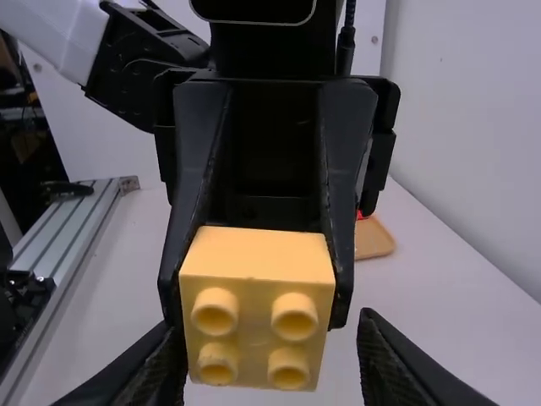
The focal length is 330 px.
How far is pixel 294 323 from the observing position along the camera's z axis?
6.7 centimetres

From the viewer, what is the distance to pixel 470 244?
2.012 feet

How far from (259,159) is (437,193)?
656 mm

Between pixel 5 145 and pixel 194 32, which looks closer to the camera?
pixel 194 32

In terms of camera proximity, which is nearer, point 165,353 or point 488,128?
point 165,353

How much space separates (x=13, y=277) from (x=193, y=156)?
0.507 metres

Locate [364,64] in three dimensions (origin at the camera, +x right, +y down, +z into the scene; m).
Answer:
(0.230, -0.352, 0.816)

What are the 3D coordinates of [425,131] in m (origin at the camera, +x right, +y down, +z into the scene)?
(0.328, -0.160, 0.701)

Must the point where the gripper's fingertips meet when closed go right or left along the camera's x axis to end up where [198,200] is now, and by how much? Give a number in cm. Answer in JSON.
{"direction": "left", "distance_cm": 1.9}

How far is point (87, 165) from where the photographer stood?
0.834 meters

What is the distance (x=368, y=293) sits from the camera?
48.5 centimetres

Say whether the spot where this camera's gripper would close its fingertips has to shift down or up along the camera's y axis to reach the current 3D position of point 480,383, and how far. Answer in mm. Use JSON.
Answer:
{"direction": "down", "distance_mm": 158}

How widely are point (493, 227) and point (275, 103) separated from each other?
57.6cm

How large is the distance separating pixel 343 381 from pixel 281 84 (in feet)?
1.166

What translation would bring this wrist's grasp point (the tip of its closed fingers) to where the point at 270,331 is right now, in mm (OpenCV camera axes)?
(-1, -9, -26)

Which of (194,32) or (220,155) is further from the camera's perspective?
(194,32)

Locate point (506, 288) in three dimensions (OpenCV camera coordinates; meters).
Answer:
(0.345, 0.119, 0.481)

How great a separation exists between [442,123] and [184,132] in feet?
2.216

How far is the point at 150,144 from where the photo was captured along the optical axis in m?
0.812

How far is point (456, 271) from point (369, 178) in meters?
0.464

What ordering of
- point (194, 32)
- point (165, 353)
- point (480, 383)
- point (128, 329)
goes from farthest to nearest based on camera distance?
point (194, 32), point (128, 329), point (480, 383), point (165, 353)

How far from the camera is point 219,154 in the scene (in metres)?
0.098

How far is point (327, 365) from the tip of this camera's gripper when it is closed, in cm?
33.5

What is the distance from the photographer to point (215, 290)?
0.213 ft

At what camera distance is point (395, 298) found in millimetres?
474

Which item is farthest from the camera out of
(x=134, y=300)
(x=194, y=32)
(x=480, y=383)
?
(x=194, y=32)

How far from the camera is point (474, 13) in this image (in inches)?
21.36
